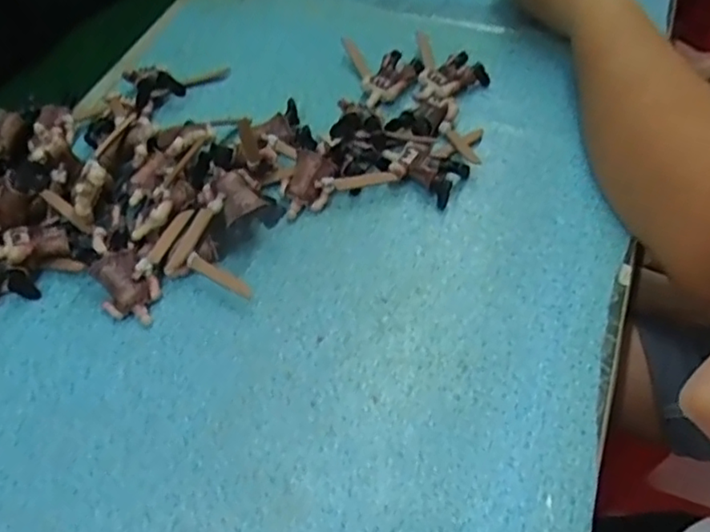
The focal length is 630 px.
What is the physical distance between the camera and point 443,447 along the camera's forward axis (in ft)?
1.097

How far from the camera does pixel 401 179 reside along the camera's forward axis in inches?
17.30

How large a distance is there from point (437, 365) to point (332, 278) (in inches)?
3.42

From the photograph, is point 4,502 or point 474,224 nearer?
point 4,502

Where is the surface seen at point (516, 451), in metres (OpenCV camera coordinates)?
(0.086, 0.099, 0.332)

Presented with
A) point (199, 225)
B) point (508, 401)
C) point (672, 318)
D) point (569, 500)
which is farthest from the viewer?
point (672, 318)

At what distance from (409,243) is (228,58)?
0.799 ft

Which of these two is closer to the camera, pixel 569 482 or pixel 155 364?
pixel 569 482

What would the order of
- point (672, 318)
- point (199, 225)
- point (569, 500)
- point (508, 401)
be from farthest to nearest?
1. point (672, 318)
2. point (199, 225)
3. point (508, 401)
4. point (569, 500)

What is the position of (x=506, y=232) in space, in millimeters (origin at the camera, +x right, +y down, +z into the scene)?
(100, -22, 412)

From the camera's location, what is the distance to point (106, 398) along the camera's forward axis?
0.354m

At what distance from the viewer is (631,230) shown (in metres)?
0.412

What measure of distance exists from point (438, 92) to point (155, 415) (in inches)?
11.94

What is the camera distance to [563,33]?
0.492 m

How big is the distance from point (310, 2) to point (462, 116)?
0.649ft

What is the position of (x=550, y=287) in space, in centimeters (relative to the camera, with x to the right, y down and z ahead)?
(12.1, 1.3, 38.6)

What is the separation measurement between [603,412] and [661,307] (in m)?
0.287

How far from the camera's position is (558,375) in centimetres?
35.6

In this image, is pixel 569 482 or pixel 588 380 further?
pixel 588 380

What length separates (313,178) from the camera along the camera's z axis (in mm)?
421

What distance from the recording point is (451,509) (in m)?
0.317

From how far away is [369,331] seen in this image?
0.377m

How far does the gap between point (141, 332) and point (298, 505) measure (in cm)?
14.3
